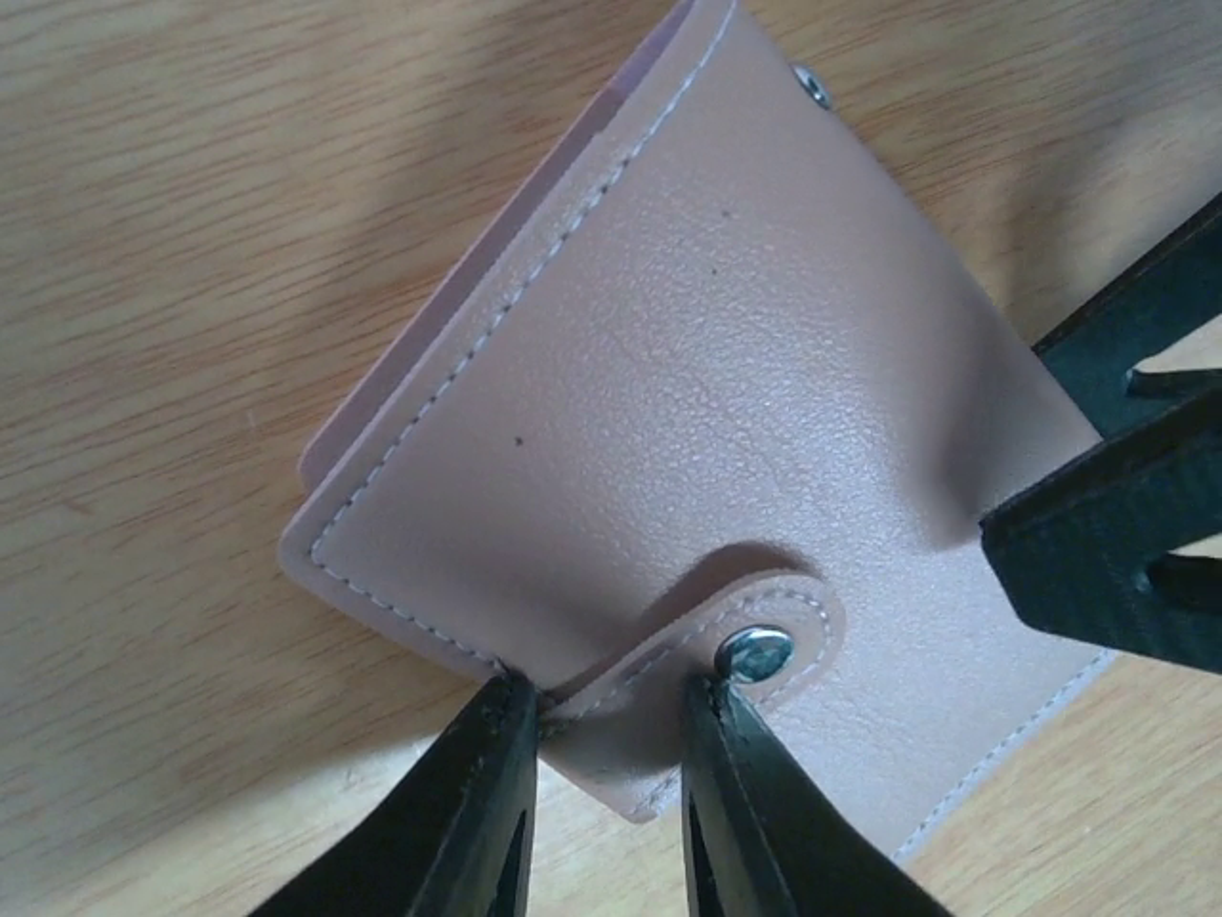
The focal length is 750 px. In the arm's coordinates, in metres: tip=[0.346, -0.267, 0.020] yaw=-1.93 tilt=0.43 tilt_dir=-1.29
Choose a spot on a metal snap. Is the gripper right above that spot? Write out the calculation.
Metal snap: pixel (757, 658)
Where the gripper would land: (609, 717)
Offset right in the picture ≈ 0.015 m
Offset up in the picture ≈ 0.011 m
Picture right, in the arm's axes = (cos(yaw), sin(yaw)) = (cos(-1.93), sin(-1.93)) = (-0.352, -0.936)
Picture up, in the arm's axes = (-sin(yaw), cos(yaw)) = (0.936, -0.352)
Move = offset right × picture right + offset up × picture up = 0.015 × (-0.352, -0.936) + 0.011 × (0.936, -0.352) = (0.005, -0.018) m
New position = tip + move = (0.346, -0.267) + (0.005, -0.018) = (0.351, -0.285) m
Length of the move = √(0.005² + (-0.018)²) = 0.019 m
Lined up (within 0.02 m)? 0.019 < 0.02, so yes
